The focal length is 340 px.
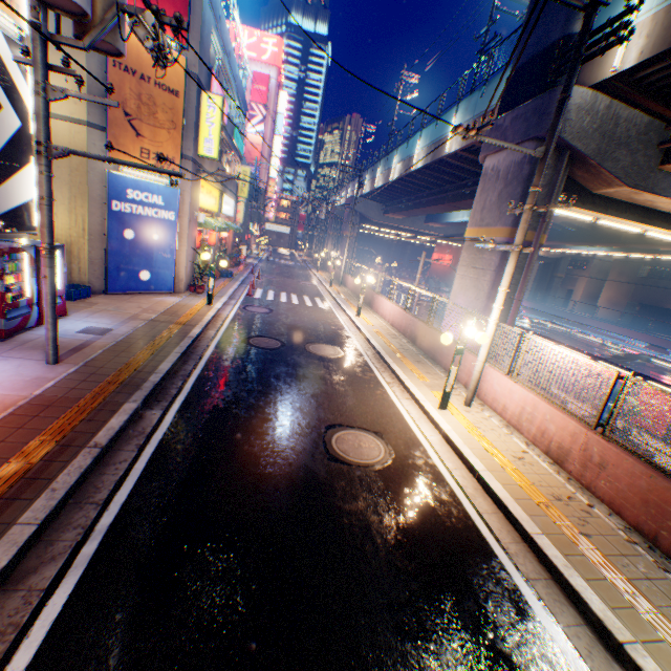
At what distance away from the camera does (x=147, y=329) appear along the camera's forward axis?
10.1 meters

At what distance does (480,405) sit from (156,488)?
25.7 ft

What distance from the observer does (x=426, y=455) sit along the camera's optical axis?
6.71 metres

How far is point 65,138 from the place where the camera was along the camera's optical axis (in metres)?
11.1

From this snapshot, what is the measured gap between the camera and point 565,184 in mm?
12297

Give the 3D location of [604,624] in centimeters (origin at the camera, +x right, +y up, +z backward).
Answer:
(300, -322, -374)

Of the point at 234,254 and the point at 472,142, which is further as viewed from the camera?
the point at 234,254

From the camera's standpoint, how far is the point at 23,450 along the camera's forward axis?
4602 mm

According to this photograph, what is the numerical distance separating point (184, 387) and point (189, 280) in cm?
1012

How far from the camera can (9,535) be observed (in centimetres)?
348

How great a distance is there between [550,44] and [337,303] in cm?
1476

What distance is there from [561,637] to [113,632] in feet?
15.1

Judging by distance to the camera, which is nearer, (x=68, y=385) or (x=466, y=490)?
(x=466, y=490)

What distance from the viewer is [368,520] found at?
4.82m

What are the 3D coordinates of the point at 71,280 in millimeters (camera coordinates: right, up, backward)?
(-9708, 2026, -12352)

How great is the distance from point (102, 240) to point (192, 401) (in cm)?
914

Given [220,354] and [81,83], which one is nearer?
[81,83]

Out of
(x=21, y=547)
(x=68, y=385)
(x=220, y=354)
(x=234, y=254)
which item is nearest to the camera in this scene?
(x=21, y=547)

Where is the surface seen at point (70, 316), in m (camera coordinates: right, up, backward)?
(-7.89, 0.58, -10.00)

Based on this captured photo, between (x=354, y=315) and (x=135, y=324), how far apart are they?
1067 cm

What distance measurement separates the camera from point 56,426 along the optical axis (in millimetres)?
5207

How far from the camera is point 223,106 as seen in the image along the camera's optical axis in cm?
1445

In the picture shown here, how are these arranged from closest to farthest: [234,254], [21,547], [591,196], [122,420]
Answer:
1. [21,547]
2. [122,420]
3. [591,196]
4. [234,254]
